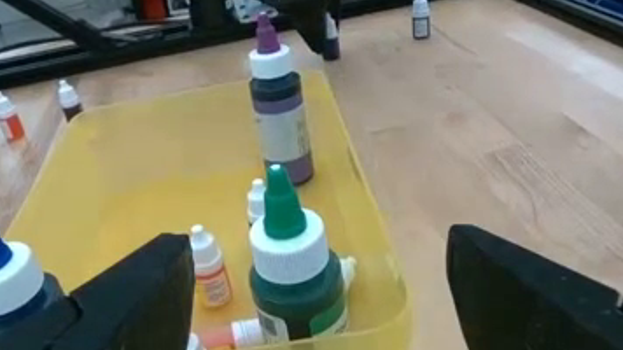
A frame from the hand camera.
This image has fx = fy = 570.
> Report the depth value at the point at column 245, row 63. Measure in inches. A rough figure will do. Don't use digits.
Twenty-five inches.
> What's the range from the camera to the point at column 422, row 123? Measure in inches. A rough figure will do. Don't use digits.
Eighteen inches.
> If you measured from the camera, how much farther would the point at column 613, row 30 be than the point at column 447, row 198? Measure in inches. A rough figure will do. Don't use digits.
Seven inches.
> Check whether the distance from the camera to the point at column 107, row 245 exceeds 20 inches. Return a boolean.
False
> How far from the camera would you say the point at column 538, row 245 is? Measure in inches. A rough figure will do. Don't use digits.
Thirteen inches.
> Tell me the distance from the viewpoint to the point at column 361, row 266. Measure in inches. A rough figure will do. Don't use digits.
Thirteen inches.
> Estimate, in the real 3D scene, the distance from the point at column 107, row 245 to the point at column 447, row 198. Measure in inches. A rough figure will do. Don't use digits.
Nine inches.
